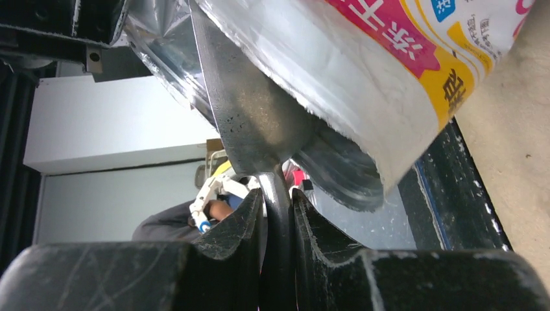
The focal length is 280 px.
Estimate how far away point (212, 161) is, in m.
2.540
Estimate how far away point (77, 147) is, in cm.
254.1
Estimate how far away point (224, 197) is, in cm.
115.2
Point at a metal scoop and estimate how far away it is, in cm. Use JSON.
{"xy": [264, 123], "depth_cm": 10.2}
